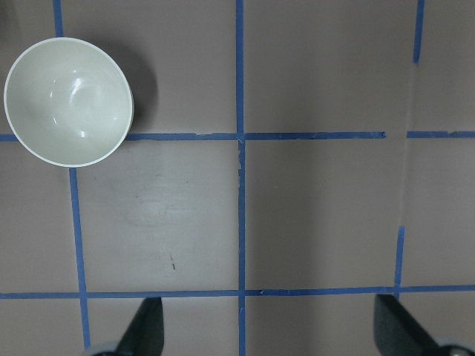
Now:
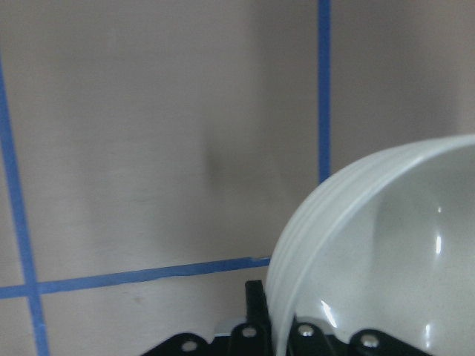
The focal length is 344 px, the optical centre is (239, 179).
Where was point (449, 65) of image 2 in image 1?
[315, 25]
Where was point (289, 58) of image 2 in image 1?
[216, 14]
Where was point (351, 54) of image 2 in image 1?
[253, 14]
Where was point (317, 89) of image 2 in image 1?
[232, 34]
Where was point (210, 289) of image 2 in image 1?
[163, 151]
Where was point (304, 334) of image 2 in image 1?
on the gripper
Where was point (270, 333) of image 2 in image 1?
on the gripper
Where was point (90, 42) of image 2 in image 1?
out of view
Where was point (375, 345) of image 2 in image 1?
on the gripper
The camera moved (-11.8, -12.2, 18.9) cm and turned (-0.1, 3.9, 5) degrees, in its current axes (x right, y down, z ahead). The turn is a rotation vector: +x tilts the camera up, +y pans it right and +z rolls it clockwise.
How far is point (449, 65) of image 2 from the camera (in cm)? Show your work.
In image 1: (315, 25)
Lens distortion: small
Corrected for the turn = (315, 25) rotated by (0.1, -3.9, -5) degrees = (277, 21)
Disparity in x = 277 - 449 = -172 px
Pixels from centre = 277 - 239 = 38 px
Depth = (focal length · move right - pixels from centre · move ahead) / disparity = (344 · (-11.8) - 38 · 18.9) / (-172) = (-4059.2 - 718.2) / (-172) = -4777.4 / (-172) = 27.8 cm
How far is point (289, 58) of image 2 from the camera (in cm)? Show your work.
In image 1: (216, 14)
Lens distortion: small
Corrected for the turn = (216, 14) rotated by (0.1, -3.9, -5) degrees = (178, 16)
Disparity in x = 178 - 289 = -111 px
Pixels from centre = 178 - 239 = -61 px
Depth = (focal length · move right - pixels from centre · move ahead) / disparity = (344 · (-11.8) - (-61) · 18.9) / (-111) = (-4059.2 - (-1152.9)) / (-111) = -2906.3 / (-111) = 26.2 cm
